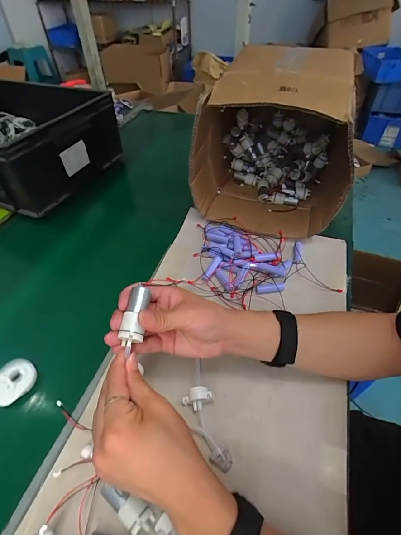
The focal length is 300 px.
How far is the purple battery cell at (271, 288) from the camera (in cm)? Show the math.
Edges: (255, 289), (284, 286)
Real span ~ 5.0 cm
Apparent span = sqrt((284 - 255)**2 + (289 - 286)**2) = 29 px
Distance from the camera = focal length * real span / apparent span = 300 * 5.0 / 29 = 51.7 cm
